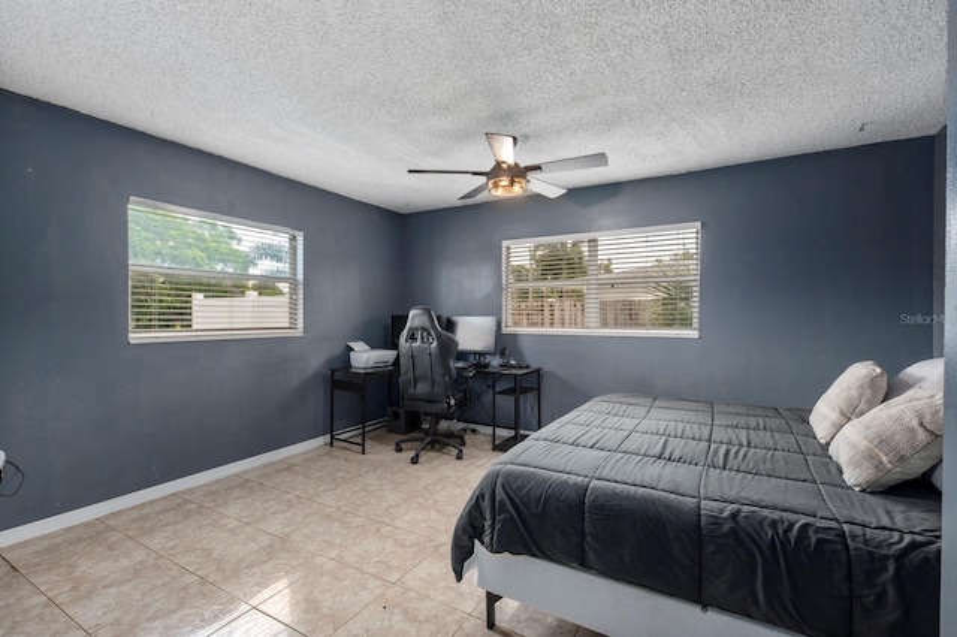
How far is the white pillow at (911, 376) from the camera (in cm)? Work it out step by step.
Edge pixels: (888, 384), (944, 375)
Real size ≈ 25.4 cm
Size in the image = √((944 - 888)² + (384 - 375)²) = 57 px
Focal length ≈ 440 px
Distance = focal length × real size / size in the image = 440 × 25.4 / 57 = 196.1 cm
